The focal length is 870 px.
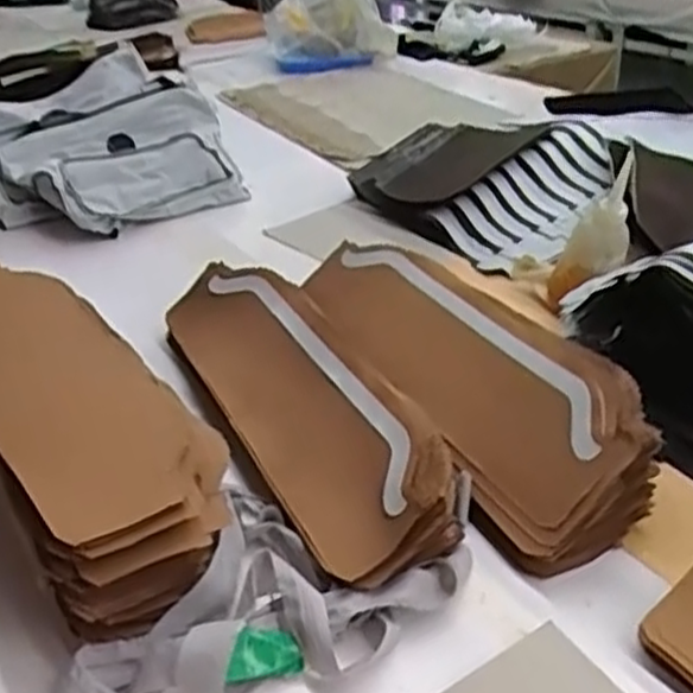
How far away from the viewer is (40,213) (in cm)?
107.5

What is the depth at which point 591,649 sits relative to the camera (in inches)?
20.80

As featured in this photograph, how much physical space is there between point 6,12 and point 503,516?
6.599 feet

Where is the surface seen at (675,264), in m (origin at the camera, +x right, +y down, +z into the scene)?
(0.257, -0.064, 0.671)

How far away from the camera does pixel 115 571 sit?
1.659 ft

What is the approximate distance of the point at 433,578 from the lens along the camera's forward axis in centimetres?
57.0

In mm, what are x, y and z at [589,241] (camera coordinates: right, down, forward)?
(233, -101, 827)

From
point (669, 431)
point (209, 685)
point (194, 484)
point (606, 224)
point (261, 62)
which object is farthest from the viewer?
point (261, 62)

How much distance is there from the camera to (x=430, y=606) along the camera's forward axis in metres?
0.548

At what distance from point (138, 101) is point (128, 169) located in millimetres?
133

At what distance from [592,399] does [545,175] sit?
1.912ft

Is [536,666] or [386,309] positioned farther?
[386,309]

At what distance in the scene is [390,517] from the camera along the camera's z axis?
0.566 meters

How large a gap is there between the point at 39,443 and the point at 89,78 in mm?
600

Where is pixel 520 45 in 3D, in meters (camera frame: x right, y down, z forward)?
(0.387, -0.670, 1.904)

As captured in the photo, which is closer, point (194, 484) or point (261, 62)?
point (194, 484)

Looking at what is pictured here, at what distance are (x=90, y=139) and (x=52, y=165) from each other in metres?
0.095

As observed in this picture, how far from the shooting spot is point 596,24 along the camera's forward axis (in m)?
2.641

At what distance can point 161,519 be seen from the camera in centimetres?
51.8

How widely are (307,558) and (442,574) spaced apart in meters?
0.089

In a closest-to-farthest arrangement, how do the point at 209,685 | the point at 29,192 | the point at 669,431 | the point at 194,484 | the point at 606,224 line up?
the point at 209,685 < the point at 194,484 < the point at 669,431 < the point at 606,224 < the point at 29,192

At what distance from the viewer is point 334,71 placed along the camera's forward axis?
171.1 centimetres

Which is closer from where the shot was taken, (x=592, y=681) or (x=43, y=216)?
(x=592, y=681)
